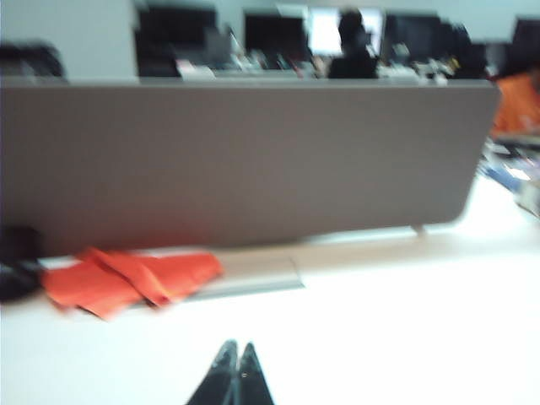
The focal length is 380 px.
the surface at x=526, y=228 camera range ... 93 centimetres
the cloth near x=126, y=278 range from camera ... 67 centimetres
deeper object, the surface at x=189, y=70 vs the surface at x=375, y=93 ... the surface at x=189, y=70
the surface at x=250, y=301 camera depth ... 65 centimetres
range to the surface at x=245, y=225 ... 75 centimetres
